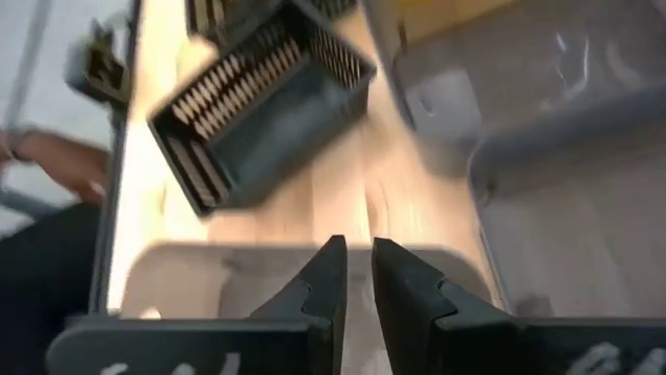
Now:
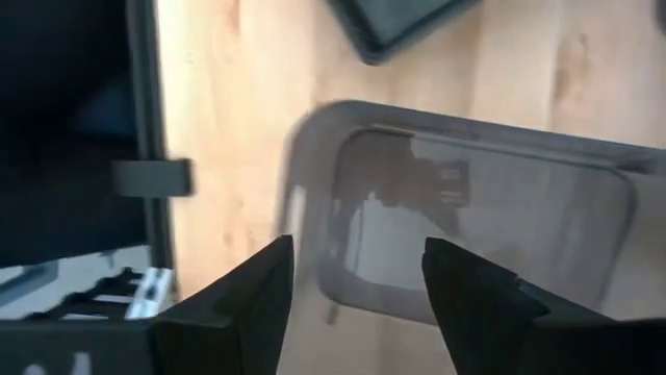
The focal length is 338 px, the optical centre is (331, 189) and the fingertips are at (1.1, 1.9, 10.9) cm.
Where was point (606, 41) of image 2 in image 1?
[395, 183]
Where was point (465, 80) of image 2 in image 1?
[307, 224]
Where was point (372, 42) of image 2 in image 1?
[201, 205]
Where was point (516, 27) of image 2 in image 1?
[336, 184]
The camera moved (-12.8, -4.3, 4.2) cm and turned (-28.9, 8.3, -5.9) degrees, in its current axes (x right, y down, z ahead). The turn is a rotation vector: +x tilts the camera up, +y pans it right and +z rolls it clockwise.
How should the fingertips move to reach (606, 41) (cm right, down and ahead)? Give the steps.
Same point in image 1: (395, 183)
Lens distortion: small
With the camera's turn undone = (395, 183) rotated by (28.9, -8.3, 5.9) degrees = (360, 2)
Shift in x = 360 - 606 = -246 px
Pixels from centre = 360 - 331 = 29 px
Depth = (focal length × move right - pixels from centre × move ahead) / shift = (338 × (-12.8) - 29 × 4.2) / (-246) = (-4326.4 - 121.8) / (-246) = -4448.2 / (-246) = 18.1 cm
Right of the camera ≈ 14.9 cm
Down from the camera ≈ -8.0 cm
Offset = (right, down, depth) - fingertips = (14.9, -8.0, 18.1) - (1.1, 1.9, 10.9) = (13.8, -9.9, 7.2) cm
Between the fingers? no
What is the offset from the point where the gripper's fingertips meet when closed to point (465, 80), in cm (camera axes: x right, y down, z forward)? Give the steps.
Same point in image 1: (307, 224)
Lens distortion: small
With the camera's turn undone = (307, 224) rotated by (28.9, -8.3, 5.9) degrees = (257, 38)
Shift in x = 257 - 465 = -208 px
Pixels from centre = 257 - 331 = -74 px
Depth = (focal length × move right - pixels from centre × move ahead) / shift = (338 × (-12.8) - (-74) × 4.2) / (-208) = (-4326.4 - (-310.8)) / (-208) = -4015.6 / (-208) = 19.3 cm
Right of the camera = (x - centre x) × depth / focal length = (465 - 331) × 19.3 / 338 = 7.7 cm
Down from the camera = (y - centre y) × depth / focal length = (80 - 189) × 19.3 / 338 = -6.2 cm
Offset = (right, down, depth) - fingertips = (7.7, -6.2, 19.3) - (1.1, 1.9, 10.9) = (6.6, -8.1, 8.4) cm
Between the fingers? no
